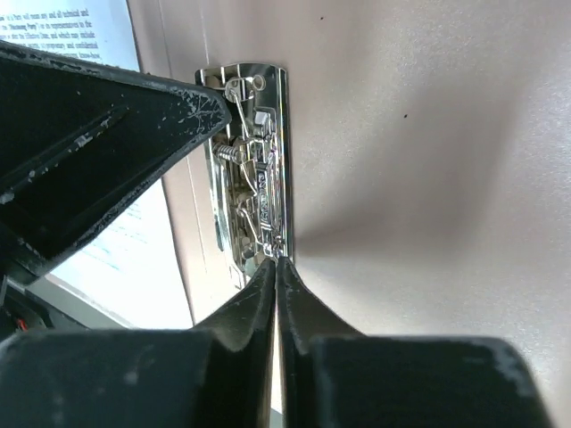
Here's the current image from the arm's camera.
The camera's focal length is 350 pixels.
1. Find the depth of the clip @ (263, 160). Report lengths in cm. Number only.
13.5
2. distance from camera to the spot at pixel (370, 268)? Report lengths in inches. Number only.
5.3
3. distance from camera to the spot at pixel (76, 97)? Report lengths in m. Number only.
0.103
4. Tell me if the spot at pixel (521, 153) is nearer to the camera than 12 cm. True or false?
true
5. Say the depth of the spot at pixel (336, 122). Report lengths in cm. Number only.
11.5
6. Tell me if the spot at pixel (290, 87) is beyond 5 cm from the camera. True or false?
true
